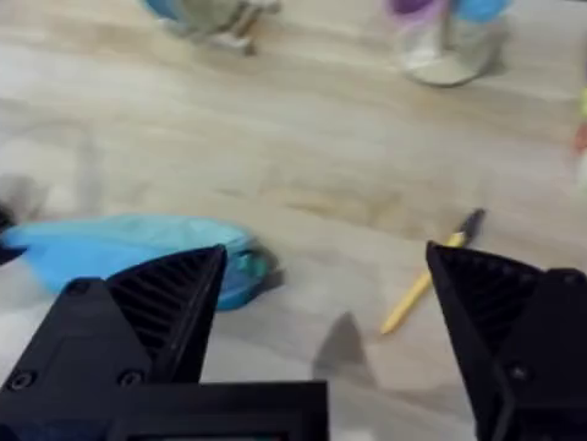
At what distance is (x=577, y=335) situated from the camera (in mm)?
113

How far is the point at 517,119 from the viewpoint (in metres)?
0.43

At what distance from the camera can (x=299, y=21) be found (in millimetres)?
535

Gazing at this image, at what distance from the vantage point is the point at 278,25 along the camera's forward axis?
21.23 inches

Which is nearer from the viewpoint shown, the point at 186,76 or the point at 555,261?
the point at 555,261

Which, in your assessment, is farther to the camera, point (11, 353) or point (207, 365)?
point (11, 353)

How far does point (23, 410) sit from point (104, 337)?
1.00 inches

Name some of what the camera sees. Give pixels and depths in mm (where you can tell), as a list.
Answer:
- bag (133,250): 381 mm
- pen (426,281)

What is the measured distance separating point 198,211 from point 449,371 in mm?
284

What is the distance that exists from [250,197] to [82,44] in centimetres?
33.3

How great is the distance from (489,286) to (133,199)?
0.42 meters

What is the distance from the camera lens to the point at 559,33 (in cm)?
45.7

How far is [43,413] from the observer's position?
10.3 cm

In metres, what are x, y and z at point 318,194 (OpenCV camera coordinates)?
(0.025, -0.026, 0.448)

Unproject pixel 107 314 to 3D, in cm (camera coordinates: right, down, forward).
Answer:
(-5.4, 2.7, 13.4)

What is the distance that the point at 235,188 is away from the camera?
0.47 metres

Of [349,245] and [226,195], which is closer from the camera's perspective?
[349,245]

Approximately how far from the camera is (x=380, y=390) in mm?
373
